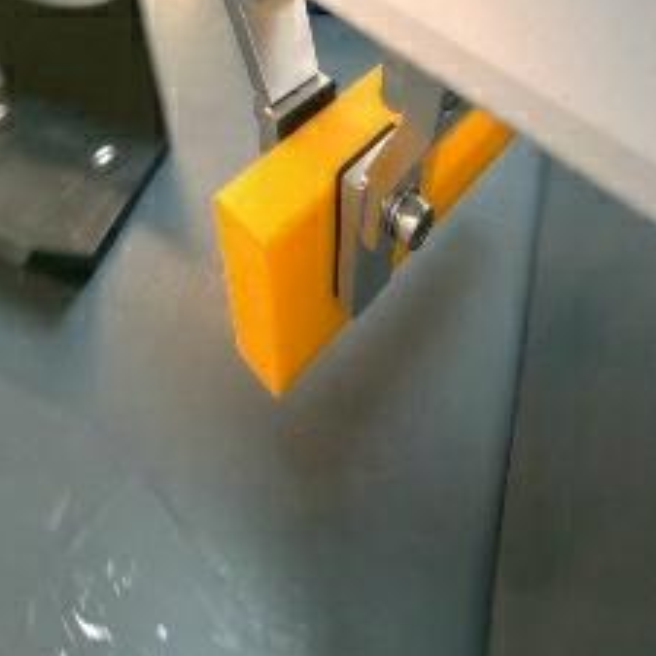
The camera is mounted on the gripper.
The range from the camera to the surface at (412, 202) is 12.3 cm.
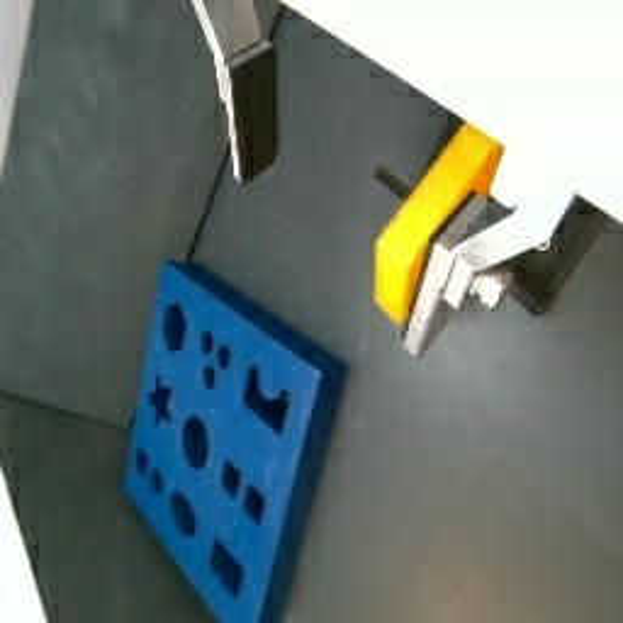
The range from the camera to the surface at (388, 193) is 33.3 cm.
